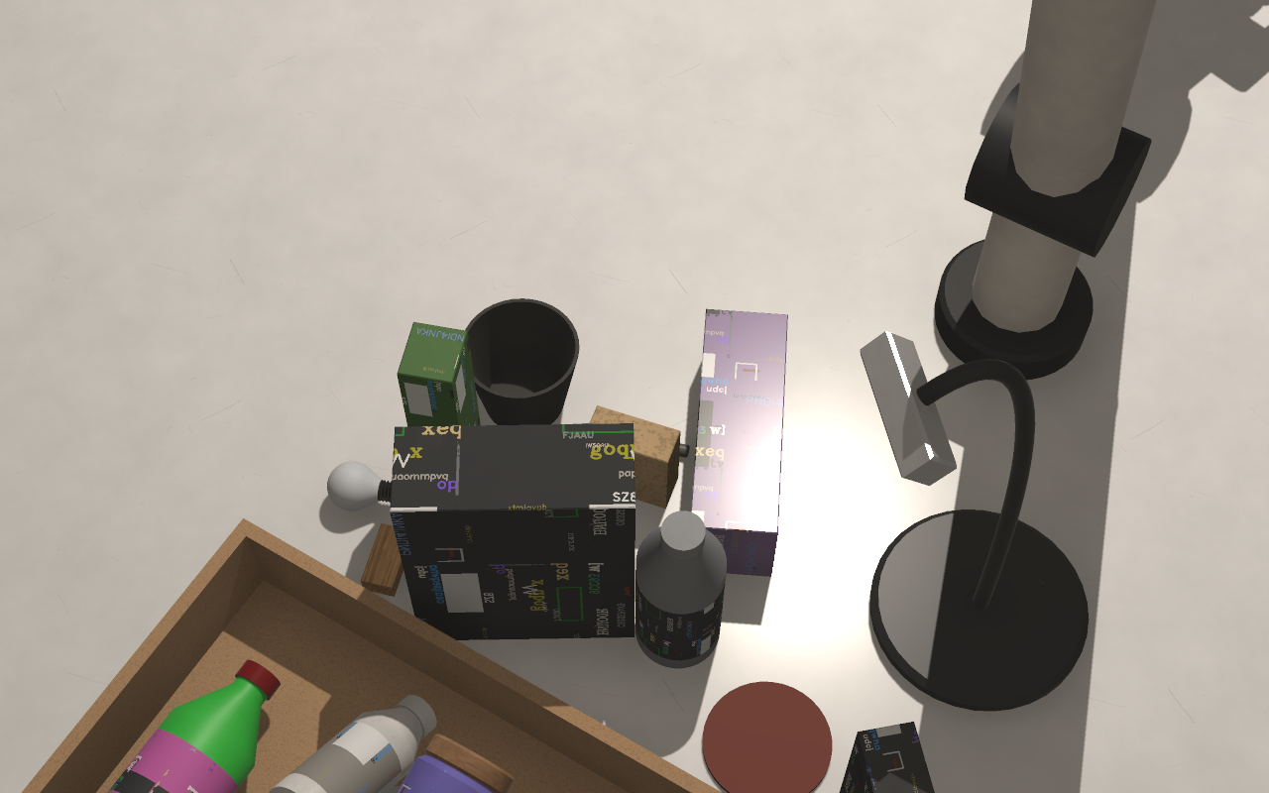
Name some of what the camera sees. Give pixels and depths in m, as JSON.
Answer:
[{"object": "cup", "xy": [522, 361], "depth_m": 1.449}, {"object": "coaster", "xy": [766, 740], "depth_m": 1.287}]

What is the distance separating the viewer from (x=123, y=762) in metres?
1.28

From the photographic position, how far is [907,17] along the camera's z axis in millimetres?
1662

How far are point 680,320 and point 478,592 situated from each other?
0.33 m

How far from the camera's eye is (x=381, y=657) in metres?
1.32

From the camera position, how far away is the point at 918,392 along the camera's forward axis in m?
1.04

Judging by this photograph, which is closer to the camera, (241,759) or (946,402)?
(241,759)

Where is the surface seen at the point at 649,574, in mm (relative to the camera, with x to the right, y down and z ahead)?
(11, 122, 1227)

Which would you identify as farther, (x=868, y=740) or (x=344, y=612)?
(x=344, y=612)

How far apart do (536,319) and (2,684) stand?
1.583ft

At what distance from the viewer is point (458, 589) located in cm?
125.6

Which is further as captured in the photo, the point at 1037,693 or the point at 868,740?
the point at 1037,693

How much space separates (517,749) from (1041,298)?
0.53m

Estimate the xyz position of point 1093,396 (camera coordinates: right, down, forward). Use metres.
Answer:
(0.370, 0.000, 1.445)

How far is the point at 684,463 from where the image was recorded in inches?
55.57

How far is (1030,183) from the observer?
1.28 metres

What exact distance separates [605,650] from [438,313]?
33.3cm

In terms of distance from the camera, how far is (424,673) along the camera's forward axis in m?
1.31
